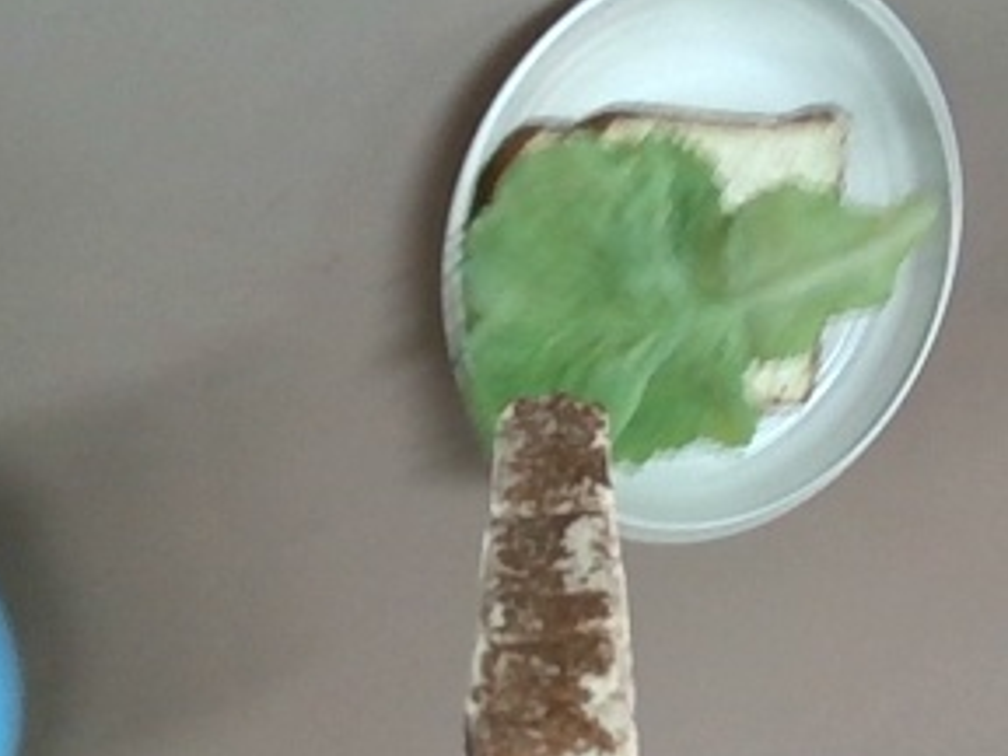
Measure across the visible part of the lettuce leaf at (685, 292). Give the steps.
True span: about 10.4 cm
Edges: (652, 461), (712, 159)
Apparent span = sqrt((712 - 652)^2 + (461 - 159)^2) = 308 px
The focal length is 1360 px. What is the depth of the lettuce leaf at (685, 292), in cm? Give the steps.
Depth = focal length * true span / apparent span = 1360 * 10.4 / 308 = 45.9 cm
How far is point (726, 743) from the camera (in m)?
0.580
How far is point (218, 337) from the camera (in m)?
0.416
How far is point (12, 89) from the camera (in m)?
0.365
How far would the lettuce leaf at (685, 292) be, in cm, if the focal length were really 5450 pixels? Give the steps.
Depth = focal length * true span / apparent span = 5450 * 10.4 / 308 = 184.0 cm
